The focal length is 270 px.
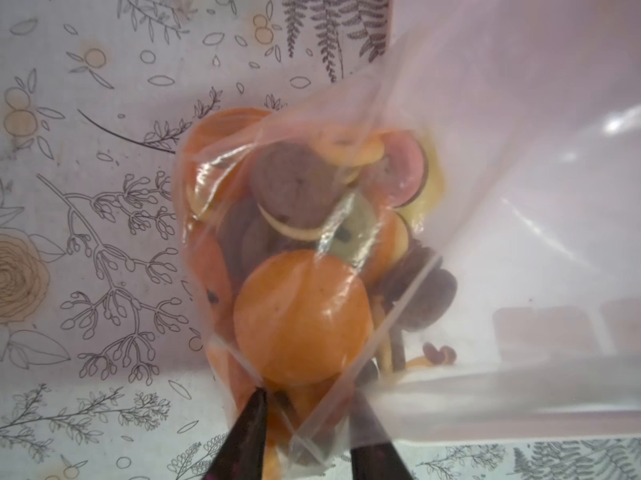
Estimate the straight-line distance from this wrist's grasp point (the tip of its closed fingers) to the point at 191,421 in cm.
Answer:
7.7

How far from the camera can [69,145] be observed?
0.118 metres

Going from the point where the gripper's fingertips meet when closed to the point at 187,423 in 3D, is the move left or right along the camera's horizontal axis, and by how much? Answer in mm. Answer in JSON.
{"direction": "left", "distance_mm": 63}

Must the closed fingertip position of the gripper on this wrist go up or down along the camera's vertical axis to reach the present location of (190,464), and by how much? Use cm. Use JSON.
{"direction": "down", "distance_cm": 5.2}

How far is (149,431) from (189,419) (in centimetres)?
1.9

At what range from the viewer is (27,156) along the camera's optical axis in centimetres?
11.5

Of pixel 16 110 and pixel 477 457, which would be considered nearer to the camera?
pixel 16 110

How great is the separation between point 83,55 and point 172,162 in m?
0.057

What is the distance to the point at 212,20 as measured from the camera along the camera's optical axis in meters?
0.130

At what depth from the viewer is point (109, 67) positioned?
0.122m

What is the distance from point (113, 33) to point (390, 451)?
18.6cm

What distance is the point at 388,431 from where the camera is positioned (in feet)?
0.468

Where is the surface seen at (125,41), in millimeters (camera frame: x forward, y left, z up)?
(123, 90, 85)

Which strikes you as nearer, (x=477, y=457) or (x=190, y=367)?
(x=190, y=367)

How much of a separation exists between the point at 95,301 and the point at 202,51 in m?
0.122

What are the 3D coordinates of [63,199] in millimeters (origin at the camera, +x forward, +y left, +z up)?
(118, 117, 17)

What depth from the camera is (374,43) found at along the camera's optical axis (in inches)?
5.72

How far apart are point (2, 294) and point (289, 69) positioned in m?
0.164

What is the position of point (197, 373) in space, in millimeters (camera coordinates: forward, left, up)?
(129, 61, -62)

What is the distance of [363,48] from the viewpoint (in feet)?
0.472

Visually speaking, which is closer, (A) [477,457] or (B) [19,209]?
(B) [19,209]

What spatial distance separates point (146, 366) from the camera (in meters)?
0.125

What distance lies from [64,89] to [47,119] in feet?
0.047

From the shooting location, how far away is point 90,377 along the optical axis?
0.394ft

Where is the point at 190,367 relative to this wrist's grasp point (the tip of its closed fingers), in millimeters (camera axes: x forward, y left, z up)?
(35, 61, -6)
